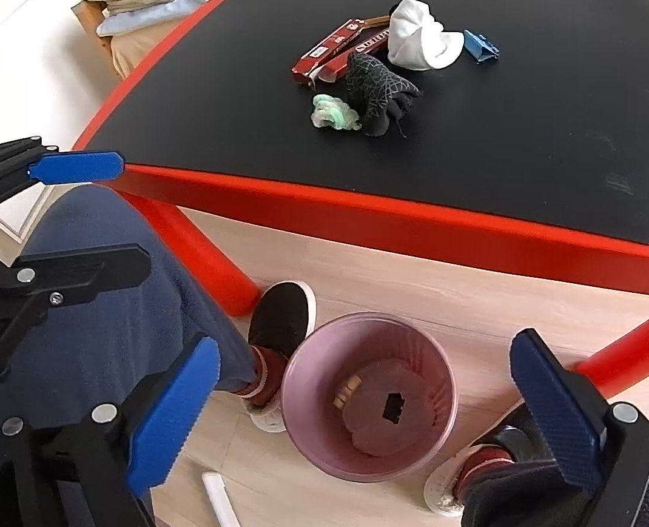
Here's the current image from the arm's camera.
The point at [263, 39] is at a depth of 343 millimetres.
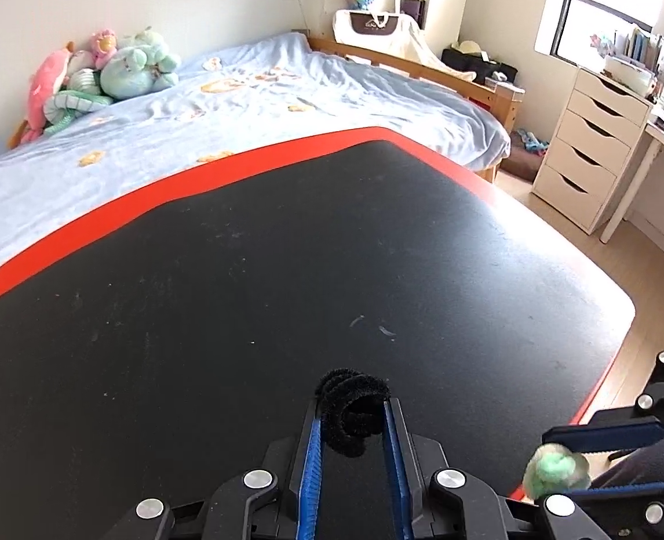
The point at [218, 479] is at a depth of 188 millimetres.
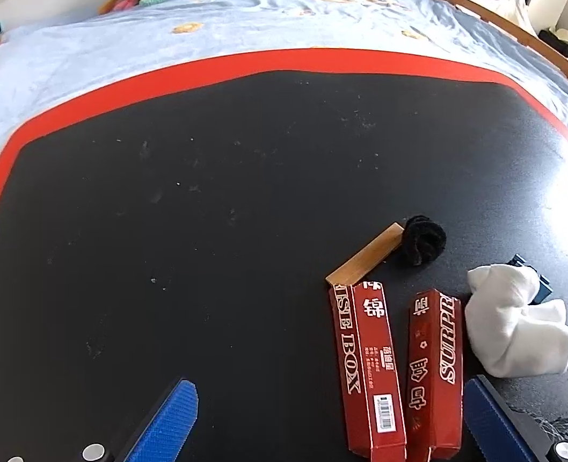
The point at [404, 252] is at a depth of 181 millimetres.
